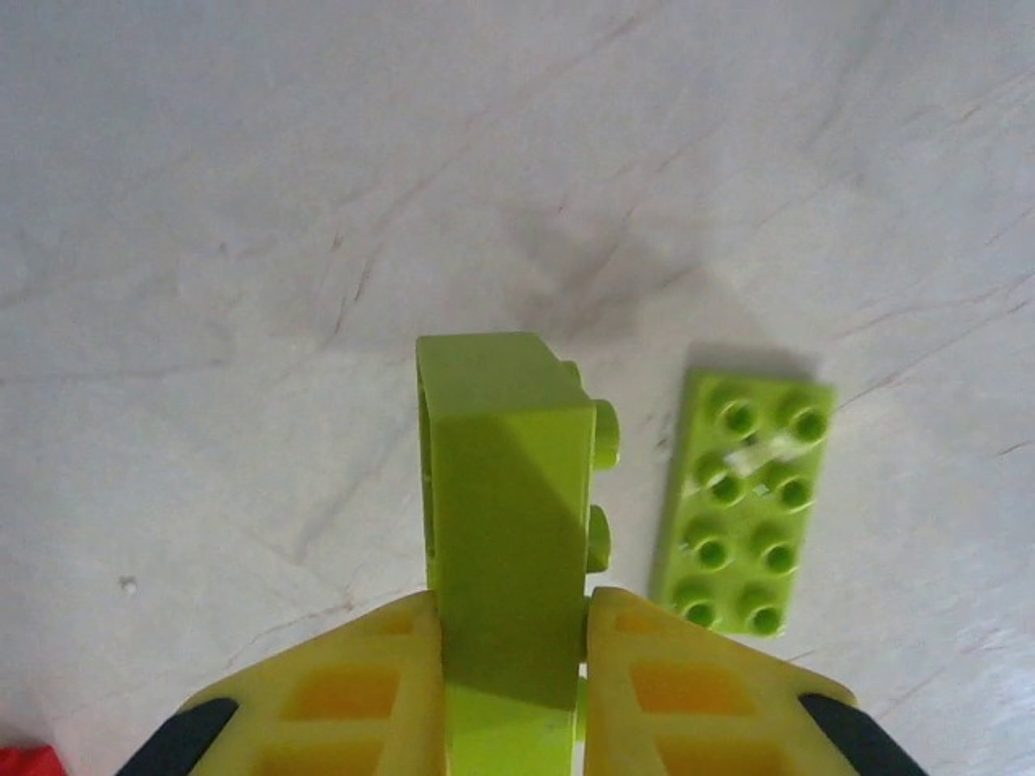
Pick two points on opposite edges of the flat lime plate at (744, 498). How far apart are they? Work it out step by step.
Actual size ≈ 3.3 cm
Edges: (668, 488), (811, 514)
Size in pixels = √((811 - 668)² + (514 - 488)²) = 145 px
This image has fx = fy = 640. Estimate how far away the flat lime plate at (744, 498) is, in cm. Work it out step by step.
Distance = focal length · actual size / size in pixels = 640 · 3.3 / 145 = 14.6 cm
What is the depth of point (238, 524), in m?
0.15
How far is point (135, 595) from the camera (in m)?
0.16
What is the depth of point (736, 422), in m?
0.14
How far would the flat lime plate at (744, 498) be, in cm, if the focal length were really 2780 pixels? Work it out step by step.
Distance = focal length · actual size / size in pixels = 2780 · 3.3 / 145 = 63.3 cm
